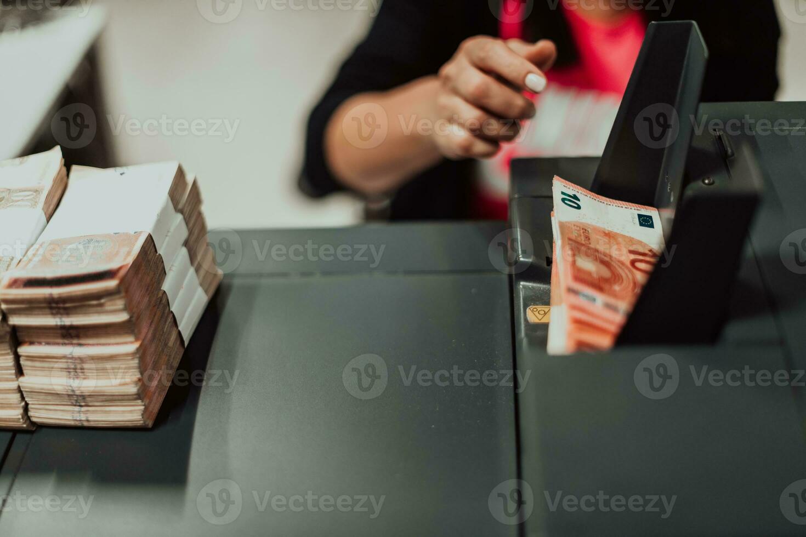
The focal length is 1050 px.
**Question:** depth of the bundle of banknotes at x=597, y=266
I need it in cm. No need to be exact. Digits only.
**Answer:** 61

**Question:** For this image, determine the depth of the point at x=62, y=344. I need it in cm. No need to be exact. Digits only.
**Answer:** 64

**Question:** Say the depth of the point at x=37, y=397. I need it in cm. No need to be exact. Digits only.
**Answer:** 65

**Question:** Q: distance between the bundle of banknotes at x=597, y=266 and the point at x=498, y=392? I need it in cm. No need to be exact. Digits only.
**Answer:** 10

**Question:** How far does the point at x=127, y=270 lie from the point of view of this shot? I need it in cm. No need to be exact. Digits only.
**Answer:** 62

